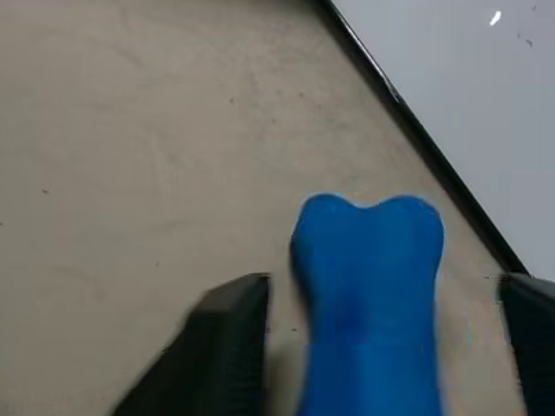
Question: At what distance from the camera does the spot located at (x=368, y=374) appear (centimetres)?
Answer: about 10.1 centimeters

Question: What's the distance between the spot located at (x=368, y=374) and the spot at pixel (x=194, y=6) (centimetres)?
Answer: about 13.9 centimeters

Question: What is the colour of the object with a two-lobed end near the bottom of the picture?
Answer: Blue

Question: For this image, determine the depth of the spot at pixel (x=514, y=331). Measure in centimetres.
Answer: about 9.8 centimeters

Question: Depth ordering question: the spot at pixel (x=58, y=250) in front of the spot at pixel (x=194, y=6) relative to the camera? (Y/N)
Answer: Y

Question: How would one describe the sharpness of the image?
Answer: The image is soft and somewhat blurry, with little fine detail.

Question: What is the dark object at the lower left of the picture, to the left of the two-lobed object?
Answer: A gripper finger

